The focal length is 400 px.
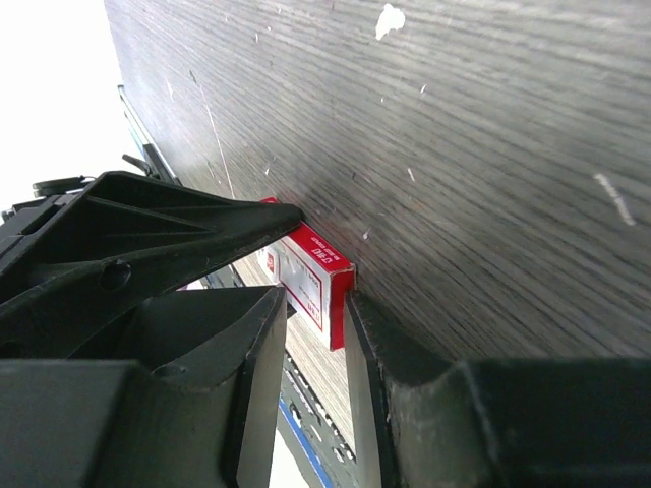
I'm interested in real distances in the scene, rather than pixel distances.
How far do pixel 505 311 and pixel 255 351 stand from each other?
0.057 meters

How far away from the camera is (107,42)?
602 millimetres

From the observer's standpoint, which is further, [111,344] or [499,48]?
[111,344]

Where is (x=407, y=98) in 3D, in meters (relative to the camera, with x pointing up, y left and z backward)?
(0.037, -0.022, -0.099)

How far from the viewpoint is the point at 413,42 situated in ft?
0.301

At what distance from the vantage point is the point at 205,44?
219 millimetres

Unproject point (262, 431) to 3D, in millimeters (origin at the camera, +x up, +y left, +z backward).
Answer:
(-41, 13, -88)

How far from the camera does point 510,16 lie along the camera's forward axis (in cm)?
7.1

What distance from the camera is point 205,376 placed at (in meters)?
0.068

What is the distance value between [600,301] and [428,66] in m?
0.060

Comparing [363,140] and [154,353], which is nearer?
[363,140]

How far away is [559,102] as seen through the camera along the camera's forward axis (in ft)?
0.222

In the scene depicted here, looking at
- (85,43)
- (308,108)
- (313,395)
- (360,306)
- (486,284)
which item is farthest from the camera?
(85,43)

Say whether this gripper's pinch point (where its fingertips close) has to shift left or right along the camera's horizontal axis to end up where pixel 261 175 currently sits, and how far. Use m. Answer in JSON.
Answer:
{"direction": "left", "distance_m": 0.027}

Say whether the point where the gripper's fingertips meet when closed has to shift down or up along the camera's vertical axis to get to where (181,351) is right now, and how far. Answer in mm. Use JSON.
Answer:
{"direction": "down", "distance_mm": 24}

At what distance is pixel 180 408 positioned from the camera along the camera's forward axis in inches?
1.81

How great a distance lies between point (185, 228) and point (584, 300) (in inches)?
4.91

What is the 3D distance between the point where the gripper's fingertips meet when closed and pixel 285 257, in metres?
0.032

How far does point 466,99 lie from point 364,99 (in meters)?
0.036

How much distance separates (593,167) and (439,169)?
1.38 inches

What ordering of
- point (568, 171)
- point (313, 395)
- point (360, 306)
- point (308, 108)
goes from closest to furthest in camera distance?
point (568, 171), point (360, 306), point (308, 108), point (313, 395)

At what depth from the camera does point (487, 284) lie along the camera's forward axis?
0.094 meters

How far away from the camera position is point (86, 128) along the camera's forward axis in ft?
2.153

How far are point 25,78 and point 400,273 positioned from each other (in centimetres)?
68.9

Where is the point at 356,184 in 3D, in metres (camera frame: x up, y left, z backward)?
(0.021, -0.012, -0.130)

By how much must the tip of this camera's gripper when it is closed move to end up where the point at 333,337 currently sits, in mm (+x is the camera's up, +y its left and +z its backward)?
(-17, -7, -8)

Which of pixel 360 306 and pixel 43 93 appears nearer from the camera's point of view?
pixel 360 306
